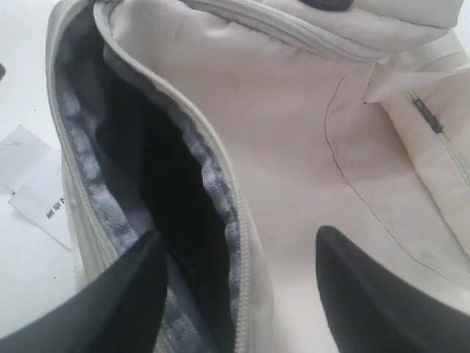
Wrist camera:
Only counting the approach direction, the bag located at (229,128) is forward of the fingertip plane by 0.181 m.
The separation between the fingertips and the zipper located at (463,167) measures 0.288 m.
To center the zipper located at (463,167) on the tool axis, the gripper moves 0.204 m right and 0.044 m down.
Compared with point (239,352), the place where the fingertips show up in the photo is higher.
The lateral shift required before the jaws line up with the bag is 0.003 m left.
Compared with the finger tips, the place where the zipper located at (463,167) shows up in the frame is higher.
